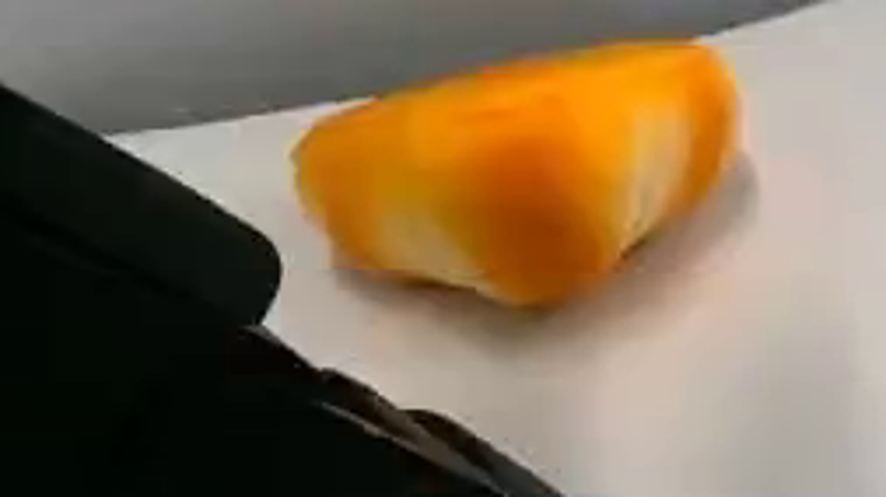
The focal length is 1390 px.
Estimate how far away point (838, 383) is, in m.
0.286
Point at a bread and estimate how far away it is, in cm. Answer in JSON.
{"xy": [523, 162], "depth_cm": 28.5}
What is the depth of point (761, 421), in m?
0.280
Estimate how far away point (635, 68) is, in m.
0.312
